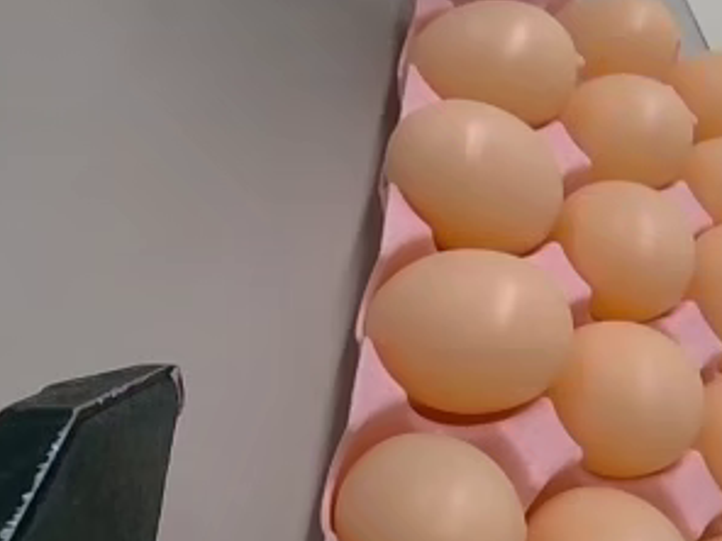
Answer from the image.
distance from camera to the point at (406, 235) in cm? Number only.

23.8

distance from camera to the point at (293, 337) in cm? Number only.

24.8

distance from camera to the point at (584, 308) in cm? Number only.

24.9

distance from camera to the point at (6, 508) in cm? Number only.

6.6

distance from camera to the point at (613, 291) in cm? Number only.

24.9

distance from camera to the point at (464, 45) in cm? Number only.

27.3

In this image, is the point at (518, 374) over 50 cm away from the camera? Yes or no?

no

